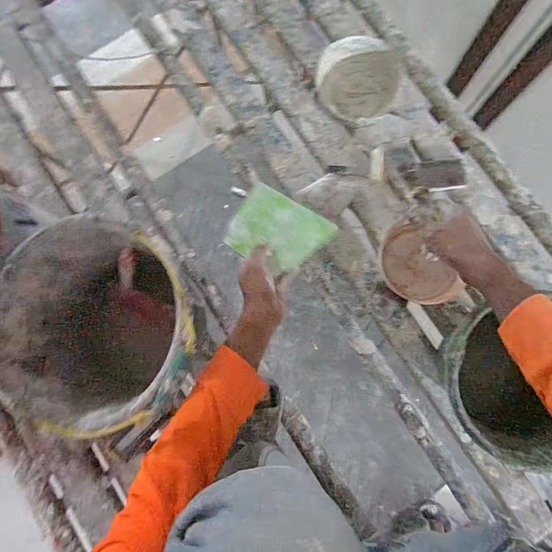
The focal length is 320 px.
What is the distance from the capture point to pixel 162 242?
433mm

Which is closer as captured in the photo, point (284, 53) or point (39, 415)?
point (39, 415)

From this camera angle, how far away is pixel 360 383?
621mm

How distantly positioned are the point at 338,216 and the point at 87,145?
56.5cm

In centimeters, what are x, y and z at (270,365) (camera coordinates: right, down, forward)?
(-1.0, 17.7, 62.5)

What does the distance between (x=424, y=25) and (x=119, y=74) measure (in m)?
1.285

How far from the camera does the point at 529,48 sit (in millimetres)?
1100

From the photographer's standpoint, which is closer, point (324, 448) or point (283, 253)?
point (283, 253)

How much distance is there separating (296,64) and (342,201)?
0.338m

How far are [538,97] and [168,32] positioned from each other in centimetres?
121.8

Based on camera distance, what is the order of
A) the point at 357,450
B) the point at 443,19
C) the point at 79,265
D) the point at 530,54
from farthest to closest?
the point at 443,19 → the point at 530,54 → the point at 357,450 → the point at 79,265

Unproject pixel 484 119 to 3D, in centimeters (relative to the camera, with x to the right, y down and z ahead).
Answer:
(88.3, -65.8, 134.0)

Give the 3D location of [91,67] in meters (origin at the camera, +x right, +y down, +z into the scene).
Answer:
(-0.406, -0.460, 0.738)

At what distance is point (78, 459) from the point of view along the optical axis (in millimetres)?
610

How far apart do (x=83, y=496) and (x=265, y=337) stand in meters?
0.509

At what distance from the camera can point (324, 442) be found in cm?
60.5

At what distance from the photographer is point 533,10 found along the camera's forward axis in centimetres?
103.2

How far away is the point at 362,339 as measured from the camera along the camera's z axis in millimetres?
631

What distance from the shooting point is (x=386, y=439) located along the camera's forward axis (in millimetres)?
595

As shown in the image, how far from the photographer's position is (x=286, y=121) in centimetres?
70.9

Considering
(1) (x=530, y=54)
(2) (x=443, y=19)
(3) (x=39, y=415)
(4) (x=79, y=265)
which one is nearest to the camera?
(3) (x=39, y=415)

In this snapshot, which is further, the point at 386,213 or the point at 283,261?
the point at 386,213

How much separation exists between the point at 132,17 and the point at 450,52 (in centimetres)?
123.9
